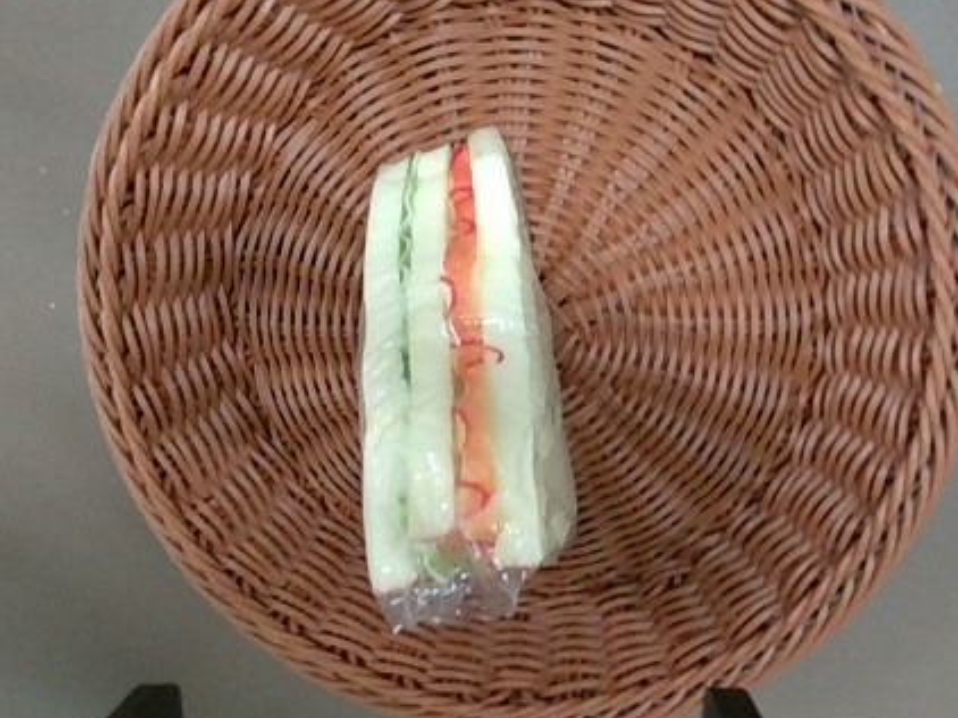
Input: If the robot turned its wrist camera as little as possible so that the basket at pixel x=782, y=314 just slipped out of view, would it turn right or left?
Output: left
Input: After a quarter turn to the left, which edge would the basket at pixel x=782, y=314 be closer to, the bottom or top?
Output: top
